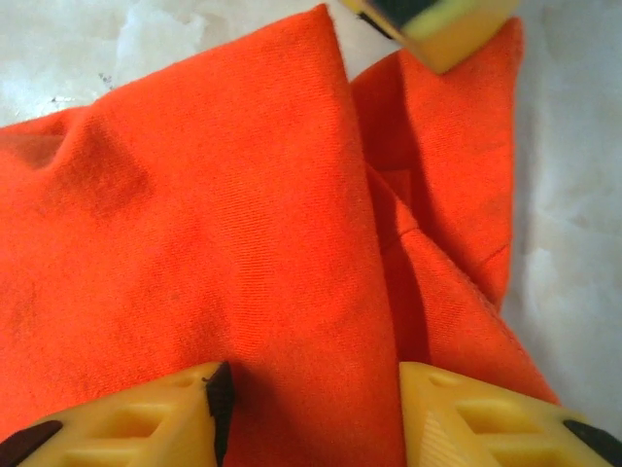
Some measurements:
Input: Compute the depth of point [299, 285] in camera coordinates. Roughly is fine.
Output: Roughly 4 in.
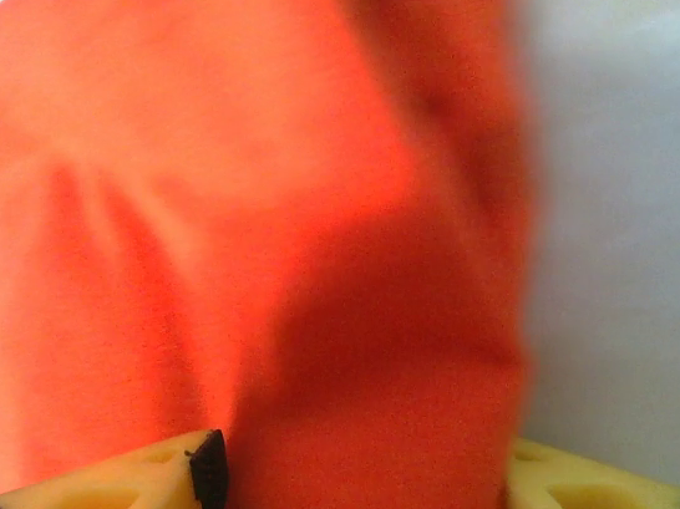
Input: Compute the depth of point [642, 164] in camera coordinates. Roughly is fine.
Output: Roughly 3 in.
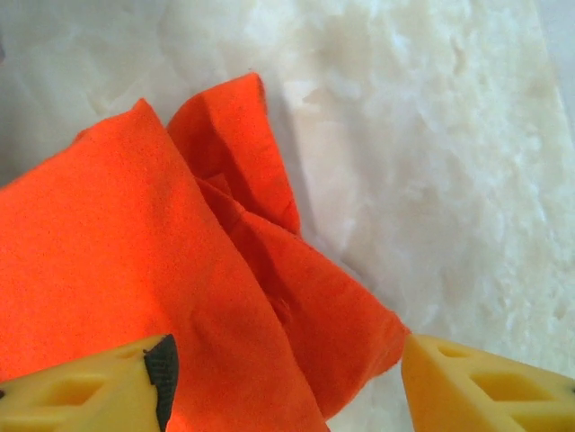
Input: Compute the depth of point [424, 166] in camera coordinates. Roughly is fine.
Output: Roughly 9 in.
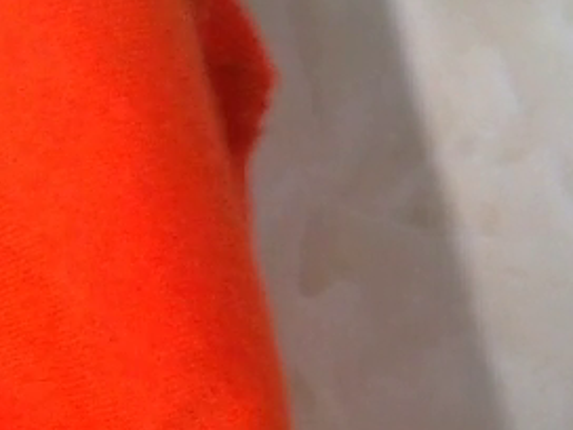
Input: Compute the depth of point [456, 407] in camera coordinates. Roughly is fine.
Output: Roughly 5 in.
